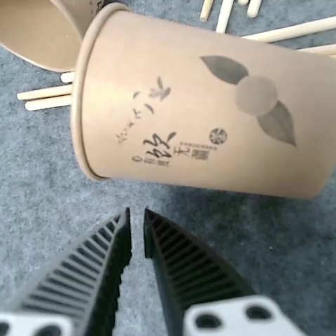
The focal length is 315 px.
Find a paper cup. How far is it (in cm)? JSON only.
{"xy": [213, 119], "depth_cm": 9.1}
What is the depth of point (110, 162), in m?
0.105
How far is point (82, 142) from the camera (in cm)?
10.1
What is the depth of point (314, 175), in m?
0.095
